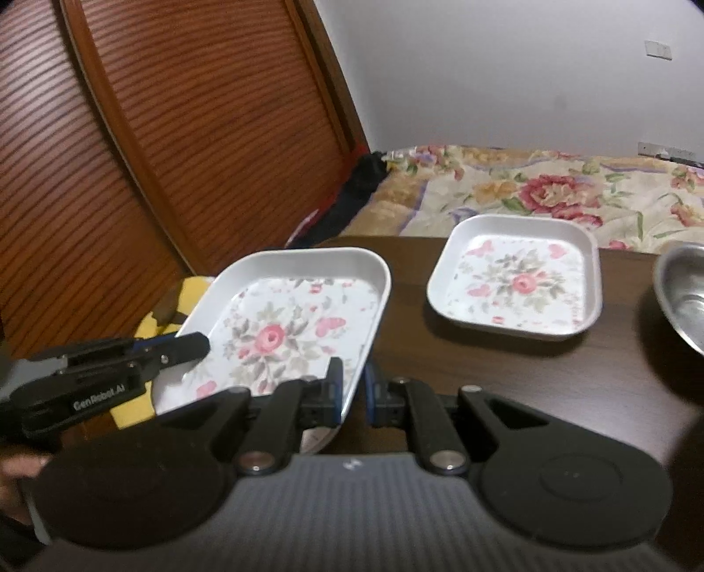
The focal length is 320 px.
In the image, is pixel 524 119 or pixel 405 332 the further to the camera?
pixel 524 119

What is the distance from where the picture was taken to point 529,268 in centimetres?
27.0

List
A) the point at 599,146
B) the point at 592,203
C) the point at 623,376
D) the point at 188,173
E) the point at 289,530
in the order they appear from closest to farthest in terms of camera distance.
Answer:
the point at 289,530, the point at 623,376, the point at 188,173, the point at 592,203, the point at 599,146

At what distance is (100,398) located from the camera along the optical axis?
0.122 m

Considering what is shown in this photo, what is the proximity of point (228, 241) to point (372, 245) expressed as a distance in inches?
20.13

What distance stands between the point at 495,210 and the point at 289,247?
0.584m

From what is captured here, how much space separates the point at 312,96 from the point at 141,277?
76.9cm

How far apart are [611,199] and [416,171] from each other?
0.659m

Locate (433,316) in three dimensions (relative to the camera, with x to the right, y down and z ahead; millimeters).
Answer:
(69, 24, 277)

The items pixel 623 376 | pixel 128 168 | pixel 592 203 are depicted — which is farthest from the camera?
pixel 592 203

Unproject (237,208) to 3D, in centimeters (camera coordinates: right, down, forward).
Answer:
(-29.6, -20.7, 77.8)

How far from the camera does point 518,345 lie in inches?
8.87

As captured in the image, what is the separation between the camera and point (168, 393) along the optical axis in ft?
0.550

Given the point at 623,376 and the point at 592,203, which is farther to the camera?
the point at 592,203

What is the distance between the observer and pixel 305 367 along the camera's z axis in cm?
16.3

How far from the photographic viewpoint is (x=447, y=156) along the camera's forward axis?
1.097 metres

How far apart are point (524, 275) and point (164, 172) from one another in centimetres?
69.7

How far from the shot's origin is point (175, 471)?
4.8cm

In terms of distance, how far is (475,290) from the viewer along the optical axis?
0.276 metres

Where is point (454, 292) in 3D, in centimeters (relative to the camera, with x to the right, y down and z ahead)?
(9.1, 0.3, 28.3)

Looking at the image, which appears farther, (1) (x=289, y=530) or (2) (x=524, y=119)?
(2) (x=524, y=119)

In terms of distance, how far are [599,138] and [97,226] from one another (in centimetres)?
204.7

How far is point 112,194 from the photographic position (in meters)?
0.520
